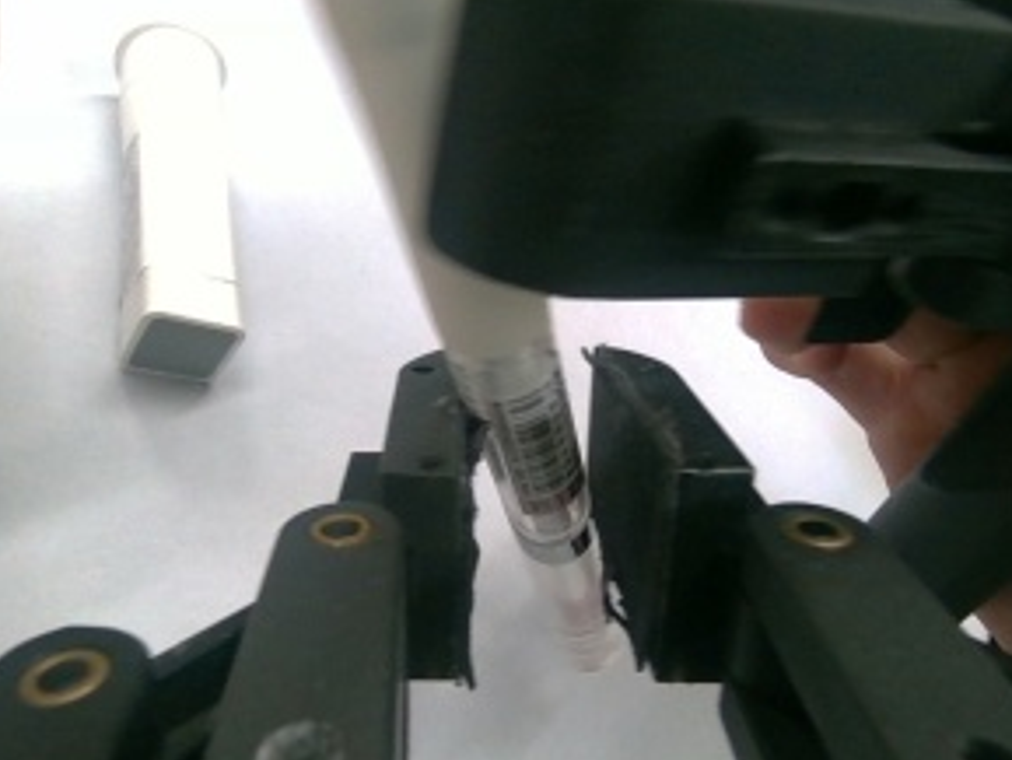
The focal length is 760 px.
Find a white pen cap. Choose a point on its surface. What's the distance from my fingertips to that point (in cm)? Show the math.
Where the fingertips would meet: at (518, 416), depth ≈ 11.2 cm
White pen cap: at (176, 201), depth ≈ 15.7 cm
Ahead = object depth - fingertip depth = 15.7 - 11.2 = 4.5 cm
Right of the fingertips ≈ -6.6 cm
Down from the fingertips ≈ -4.4 cm
Straight-line distance = √(ahead² + right² + down²) = √(4.5² + (-6.6)² + (-4.4)²) = 9.1 cm
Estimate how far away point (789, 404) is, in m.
0.315
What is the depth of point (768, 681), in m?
0.080
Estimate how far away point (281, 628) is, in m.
0.064
